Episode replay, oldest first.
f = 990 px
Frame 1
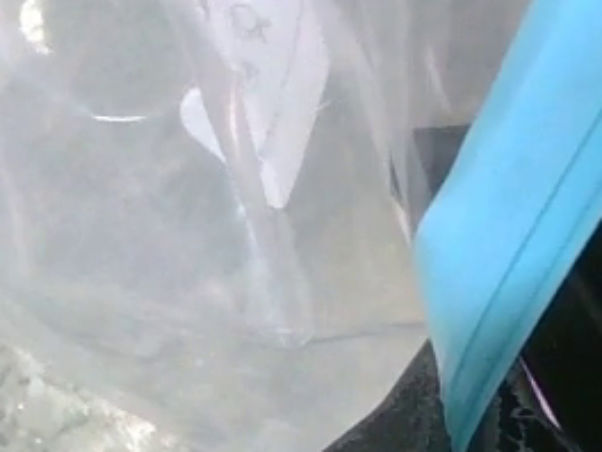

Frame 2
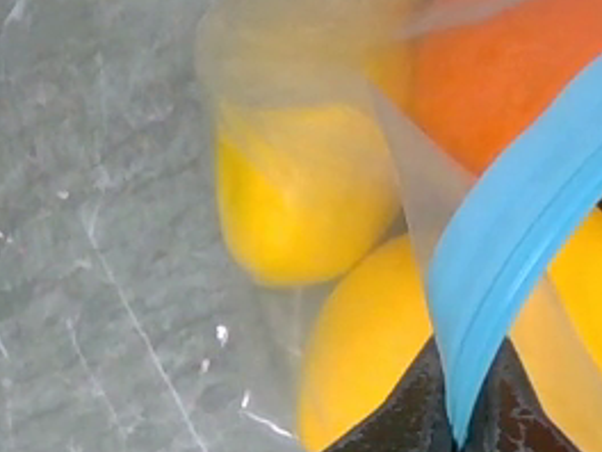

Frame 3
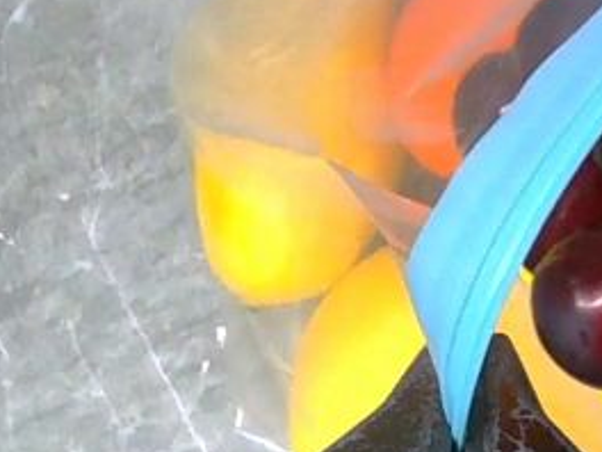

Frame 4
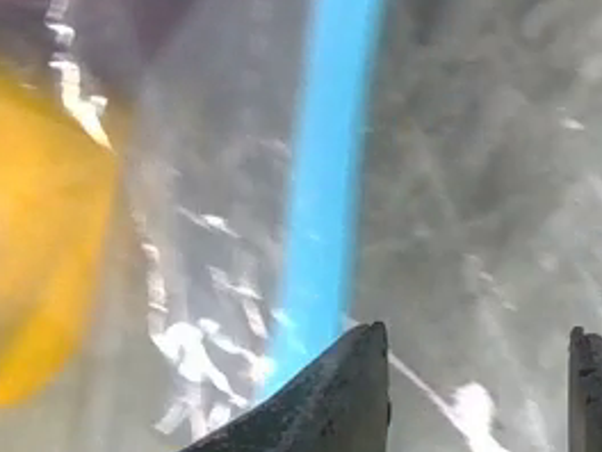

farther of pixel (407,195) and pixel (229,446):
pixel (407,195)
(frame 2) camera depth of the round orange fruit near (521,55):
26 centimeters
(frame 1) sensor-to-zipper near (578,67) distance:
9 centimeters
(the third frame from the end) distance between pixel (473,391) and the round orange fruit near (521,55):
17 centimeters
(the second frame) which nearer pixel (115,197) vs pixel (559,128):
pixel (559,128)
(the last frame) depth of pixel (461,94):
28 centimeters
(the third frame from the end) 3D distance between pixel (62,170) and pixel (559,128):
28 centimeters
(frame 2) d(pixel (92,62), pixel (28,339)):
10 centimeters
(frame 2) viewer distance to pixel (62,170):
36 centimeters
